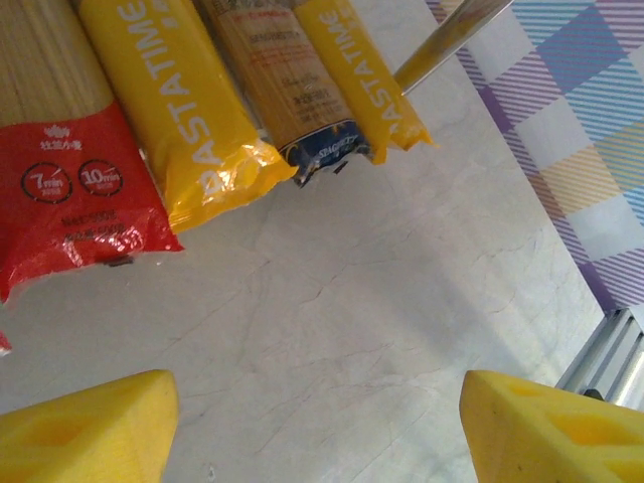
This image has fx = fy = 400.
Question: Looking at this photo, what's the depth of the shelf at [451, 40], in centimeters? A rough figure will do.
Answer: 34 centimeters

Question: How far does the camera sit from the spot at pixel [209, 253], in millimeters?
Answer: 314 millimeters

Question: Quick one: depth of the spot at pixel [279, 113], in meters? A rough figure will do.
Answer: 0.28 meters

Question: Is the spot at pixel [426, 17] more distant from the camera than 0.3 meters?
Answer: yes

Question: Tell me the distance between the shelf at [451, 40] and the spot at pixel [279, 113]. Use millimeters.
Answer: 173 millimeters

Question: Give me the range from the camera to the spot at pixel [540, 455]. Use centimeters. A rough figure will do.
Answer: 6 centimeters

